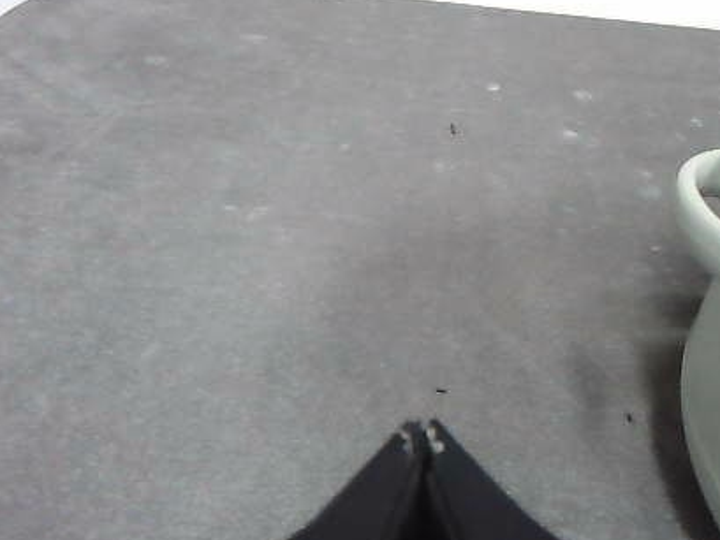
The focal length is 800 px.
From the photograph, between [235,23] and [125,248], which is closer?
[125,248]

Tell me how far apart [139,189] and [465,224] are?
0.169 m

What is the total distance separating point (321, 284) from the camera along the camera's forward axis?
14.30 inches

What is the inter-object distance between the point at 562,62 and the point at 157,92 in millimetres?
299

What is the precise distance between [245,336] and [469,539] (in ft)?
0.821

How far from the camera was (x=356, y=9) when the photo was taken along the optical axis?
26.89 inches

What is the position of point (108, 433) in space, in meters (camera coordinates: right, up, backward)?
(-0.088, -0.057, -0.287)

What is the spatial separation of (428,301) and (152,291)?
0.120m

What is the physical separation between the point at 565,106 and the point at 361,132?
0.490 feet

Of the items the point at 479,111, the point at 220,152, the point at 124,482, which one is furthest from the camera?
the point at 479,111

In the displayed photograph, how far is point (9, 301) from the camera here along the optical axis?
346 mm

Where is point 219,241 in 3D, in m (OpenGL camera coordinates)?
(-0.067, 0.013, -0.388)

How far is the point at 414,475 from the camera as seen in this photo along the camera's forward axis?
109mm

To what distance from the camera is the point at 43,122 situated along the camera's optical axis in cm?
48.2

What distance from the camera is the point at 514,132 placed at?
0.501 metres

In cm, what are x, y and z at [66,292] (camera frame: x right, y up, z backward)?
(-12.4, -1.0, -35.1)

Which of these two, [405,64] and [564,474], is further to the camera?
[405,64]

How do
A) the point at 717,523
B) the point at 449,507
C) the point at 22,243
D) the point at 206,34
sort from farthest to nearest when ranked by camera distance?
the point at 206,34
the point at 22,243
the point at 717,523
the point at 449,507

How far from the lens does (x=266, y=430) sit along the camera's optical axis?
290mm

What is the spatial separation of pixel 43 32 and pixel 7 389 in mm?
385

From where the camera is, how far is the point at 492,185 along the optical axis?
1.462 feet

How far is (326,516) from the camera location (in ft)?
0.317
